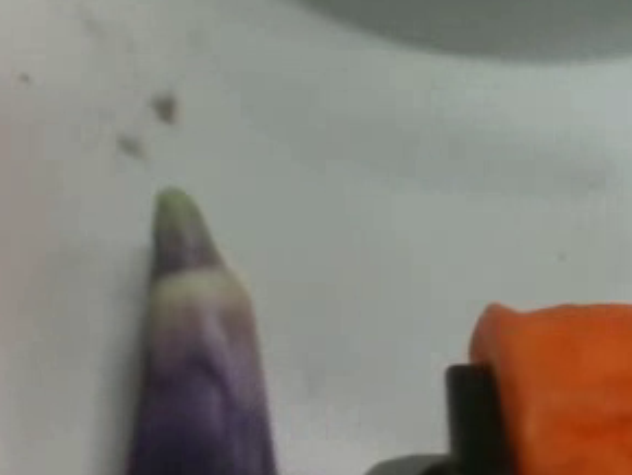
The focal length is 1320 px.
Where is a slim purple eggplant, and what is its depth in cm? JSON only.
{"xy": [200, 452], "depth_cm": 24.6}
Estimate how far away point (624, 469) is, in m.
0.150
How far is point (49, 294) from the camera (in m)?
0.285
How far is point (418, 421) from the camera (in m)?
0.276
